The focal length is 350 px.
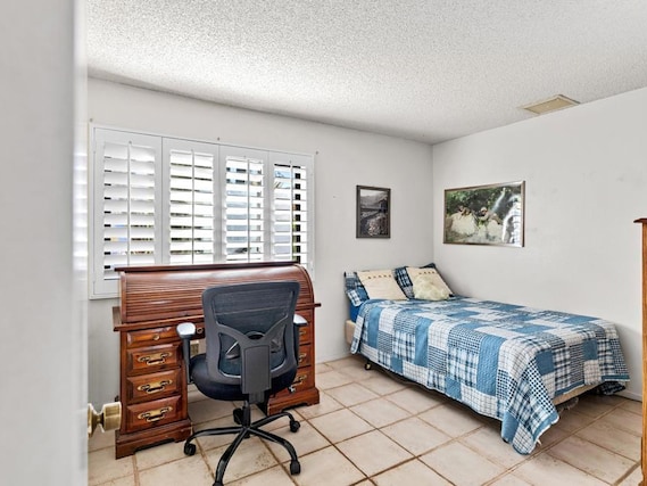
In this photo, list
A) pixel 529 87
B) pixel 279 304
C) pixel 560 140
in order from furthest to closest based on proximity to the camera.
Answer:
pixel 560 140
pixel 529 87
pixel 279 304

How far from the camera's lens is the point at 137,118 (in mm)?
2857

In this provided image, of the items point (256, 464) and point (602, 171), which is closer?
point (256, 464)

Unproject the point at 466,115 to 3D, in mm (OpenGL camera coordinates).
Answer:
(1458, 1294, -3577)

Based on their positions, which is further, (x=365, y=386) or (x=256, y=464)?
(x=365, y=386)

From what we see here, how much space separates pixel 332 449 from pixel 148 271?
1744 millimetres

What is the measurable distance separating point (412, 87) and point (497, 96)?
2.67 ft

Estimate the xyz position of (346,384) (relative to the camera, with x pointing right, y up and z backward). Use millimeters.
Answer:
(214, -1315, -3285)

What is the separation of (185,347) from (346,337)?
7.17ft

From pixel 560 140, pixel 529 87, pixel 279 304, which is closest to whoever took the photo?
pixel 279 304

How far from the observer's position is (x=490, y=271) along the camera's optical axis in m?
4.03

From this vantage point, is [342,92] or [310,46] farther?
[342,92]

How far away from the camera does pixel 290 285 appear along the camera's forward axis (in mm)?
2094

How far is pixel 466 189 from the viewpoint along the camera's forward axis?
4.29 meters

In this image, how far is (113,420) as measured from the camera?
1.90 ft

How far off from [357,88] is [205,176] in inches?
59.3

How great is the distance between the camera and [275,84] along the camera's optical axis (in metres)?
2.83

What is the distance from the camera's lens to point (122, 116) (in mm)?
2800

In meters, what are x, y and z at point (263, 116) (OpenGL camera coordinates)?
(-0.59, 1.24, -3.46)

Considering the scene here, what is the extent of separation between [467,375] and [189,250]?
2424 mm

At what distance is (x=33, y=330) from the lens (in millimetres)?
253

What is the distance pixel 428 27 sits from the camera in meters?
2.07

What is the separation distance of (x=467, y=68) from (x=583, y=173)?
164 cm
